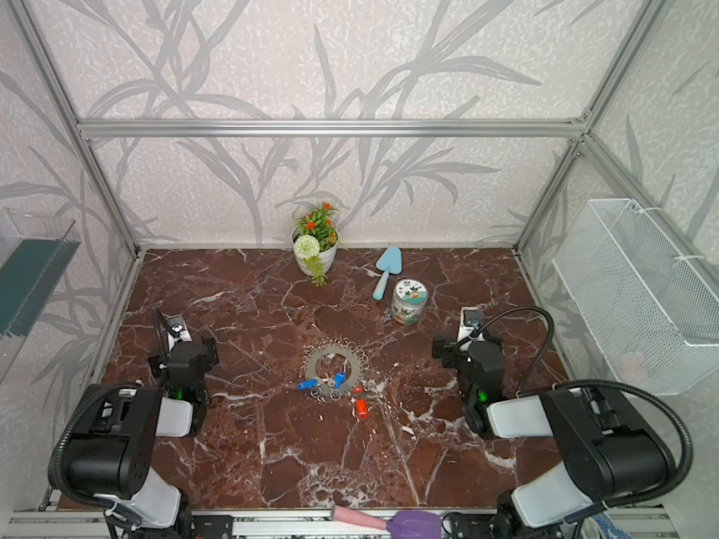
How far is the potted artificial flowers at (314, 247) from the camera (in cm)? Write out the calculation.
Edge pixels: (314, 209), (314, 285)
Real size ≈ 20.5 cm
Apparent size = 285 - 209 = 76 px
Focal length ≈ 410 px
Depth = focal length · real size / apparent size = 410 · 20.5 / 76 = 110.6 cm
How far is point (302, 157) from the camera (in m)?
1.058
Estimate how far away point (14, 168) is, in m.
0.798
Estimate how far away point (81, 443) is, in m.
0.464
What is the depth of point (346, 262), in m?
1.210
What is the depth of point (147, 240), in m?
1.260
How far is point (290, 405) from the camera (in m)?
0.921
